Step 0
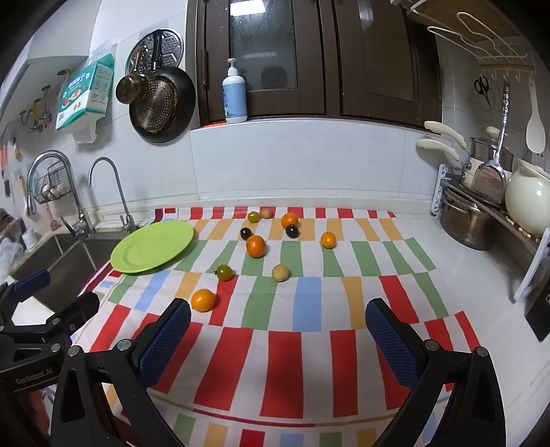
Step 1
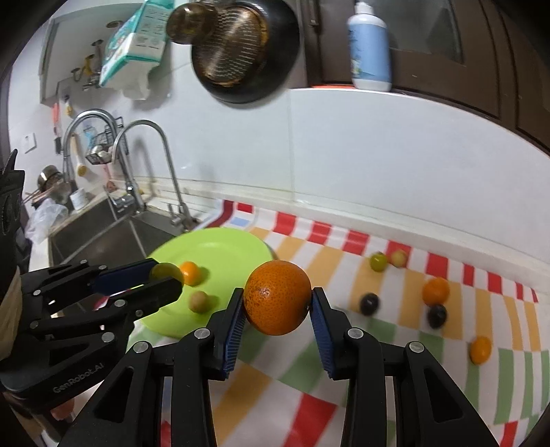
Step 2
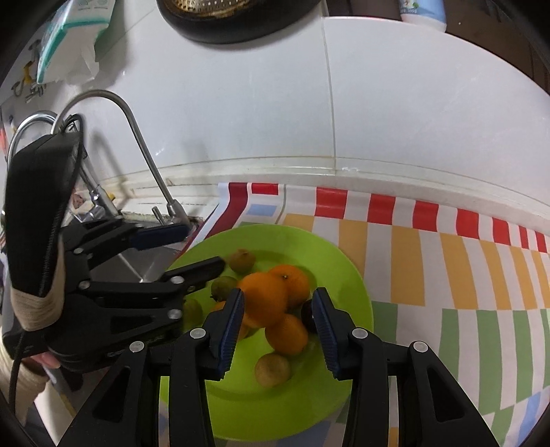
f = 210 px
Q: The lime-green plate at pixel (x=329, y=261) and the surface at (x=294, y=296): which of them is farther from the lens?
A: The lime-green plate at pixel (x=329, y=261)
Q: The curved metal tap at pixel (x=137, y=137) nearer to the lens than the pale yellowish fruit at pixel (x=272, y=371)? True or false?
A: False
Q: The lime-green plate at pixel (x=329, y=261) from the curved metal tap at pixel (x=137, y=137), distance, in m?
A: ~0.271 meters
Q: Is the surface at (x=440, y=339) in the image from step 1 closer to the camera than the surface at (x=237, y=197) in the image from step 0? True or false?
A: True
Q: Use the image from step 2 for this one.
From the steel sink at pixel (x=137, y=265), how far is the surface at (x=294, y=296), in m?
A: ~0.469 meters
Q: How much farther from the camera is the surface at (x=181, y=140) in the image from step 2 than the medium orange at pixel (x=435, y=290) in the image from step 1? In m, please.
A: 0.097 meters
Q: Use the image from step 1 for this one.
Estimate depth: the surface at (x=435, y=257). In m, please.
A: ~0.281 meters
